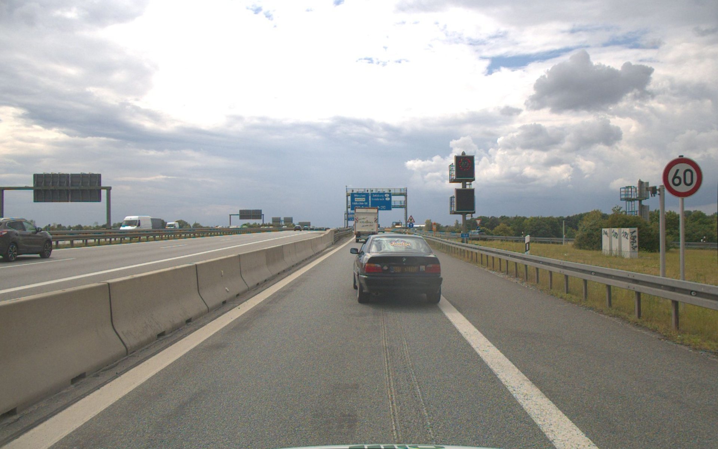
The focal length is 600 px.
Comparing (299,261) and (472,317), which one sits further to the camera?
(299,261)

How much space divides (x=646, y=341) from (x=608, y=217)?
4973 cm

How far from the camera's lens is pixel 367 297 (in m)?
11.4

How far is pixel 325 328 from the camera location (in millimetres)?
9113

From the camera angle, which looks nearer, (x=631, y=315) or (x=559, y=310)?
(x=631, y=315)

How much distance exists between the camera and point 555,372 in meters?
6.36

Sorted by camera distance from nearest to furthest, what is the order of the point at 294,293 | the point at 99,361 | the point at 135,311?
the point at 99,361 → the point at 135,311 → the point at 294,293

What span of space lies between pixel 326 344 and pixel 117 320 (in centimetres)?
253

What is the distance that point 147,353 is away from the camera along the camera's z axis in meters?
7.14

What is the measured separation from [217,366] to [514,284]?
1133cm

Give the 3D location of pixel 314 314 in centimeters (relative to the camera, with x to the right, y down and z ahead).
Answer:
(-87, 155, 1042)

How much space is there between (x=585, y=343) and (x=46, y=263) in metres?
20.9

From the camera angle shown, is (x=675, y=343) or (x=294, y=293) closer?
(x=675, y=343)

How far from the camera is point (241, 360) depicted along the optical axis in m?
6.92

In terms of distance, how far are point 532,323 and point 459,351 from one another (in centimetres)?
275

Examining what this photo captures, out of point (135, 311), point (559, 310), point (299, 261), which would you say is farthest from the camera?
point (299, 261)

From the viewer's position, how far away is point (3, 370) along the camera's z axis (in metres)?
4.81

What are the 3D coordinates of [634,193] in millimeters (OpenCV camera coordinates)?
(5201, -500, 11628)

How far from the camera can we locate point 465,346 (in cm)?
772

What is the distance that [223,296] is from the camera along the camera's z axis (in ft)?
37.9

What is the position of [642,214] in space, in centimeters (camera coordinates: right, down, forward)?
(2824, -65, 6141)

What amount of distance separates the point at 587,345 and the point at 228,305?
259 inches

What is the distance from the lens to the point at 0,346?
4.85 m
